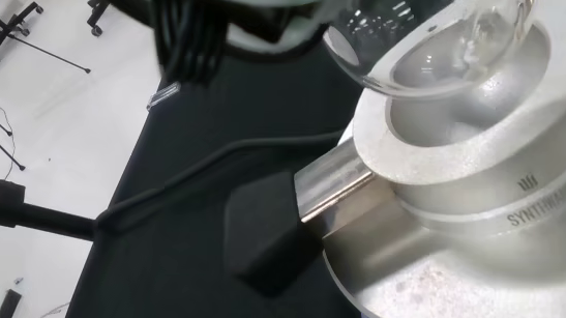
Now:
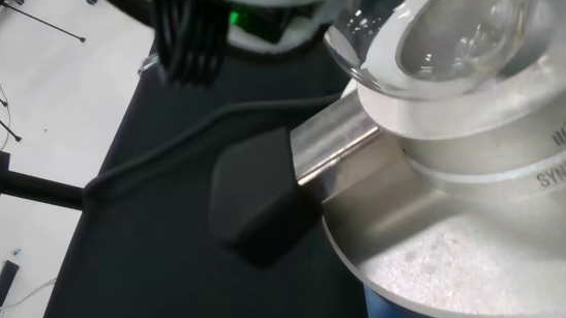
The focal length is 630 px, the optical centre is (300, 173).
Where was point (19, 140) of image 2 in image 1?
[23, 169]
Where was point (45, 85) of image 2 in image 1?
[49, 115]
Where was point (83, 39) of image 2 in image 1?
[88, 71]
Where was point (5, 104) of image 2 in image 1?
[10, 133]
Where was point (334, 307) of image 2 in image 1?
out of view
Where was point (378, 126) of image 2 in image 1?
[371, 171]
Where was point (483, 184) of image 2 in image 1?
[463, 223]
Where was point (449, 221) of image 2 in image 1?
[434, 255]
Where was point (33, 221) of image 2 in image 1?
[36, 250]
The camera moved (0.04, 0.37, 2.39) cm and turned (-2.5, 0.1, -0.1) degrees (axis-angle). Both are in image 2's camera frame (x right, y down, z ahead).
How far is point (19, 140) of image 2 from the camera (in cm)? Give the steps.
In image 1: (23, 169)
Lens distortion: small
Corrected for the turn = (23, 169) rotated by (2.5, -0.1, 0.1) degrees = (21, 141)
Shift in x = 21 - 19 = 2 px, too small to triangulate
Estimated depth ≈ 326.3 cm
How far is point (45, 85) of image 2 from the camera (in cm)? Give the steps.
In image 1: (49, 115)
Lens distortion: small
Corrected for the turn = (49, 115) rotated by (2.5, -0.1, 0.1) degrees = (47, 87)
Shift in x = 47 - 45 = 2 px, too small to triangulate
Estimated depth ≈ 352.4 cm
